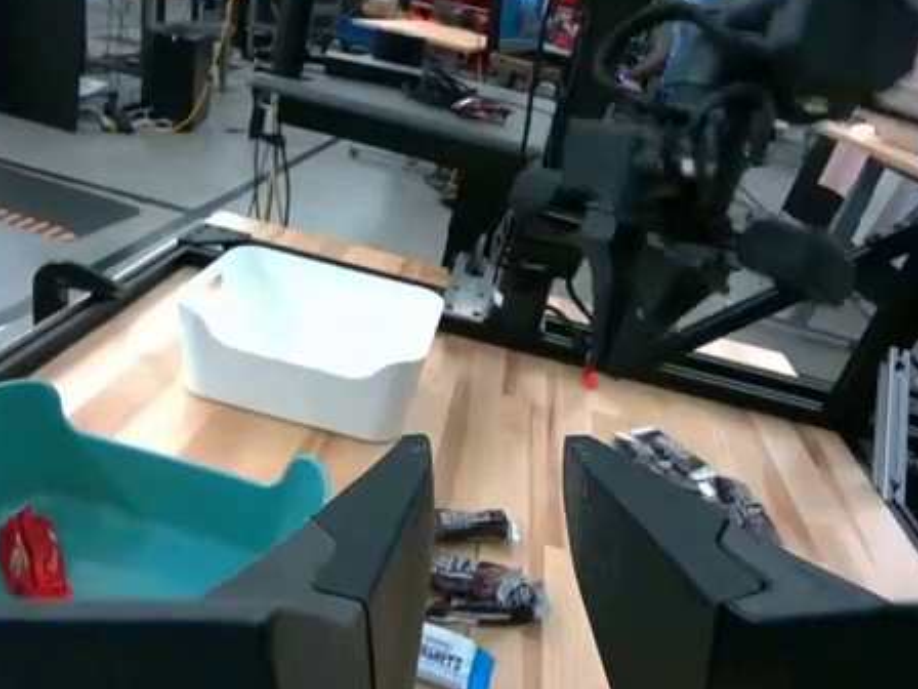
Along the hand's own axes, what displacement gets it to the teal basket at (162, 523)? Answer in a sentence.
Answer:
Move the gripper 176 mm left, 178 mm down and 236 mm forward.
Lateral offset, tool tip to the red candy bar? Reply in plain English.
Answer:
222 mm left to line up with the red candy bar.
What's the forward offset of the red candy bar from the fingertips along the tool axis? Tell me briefly.
Answer:
Around 184 mm forward.
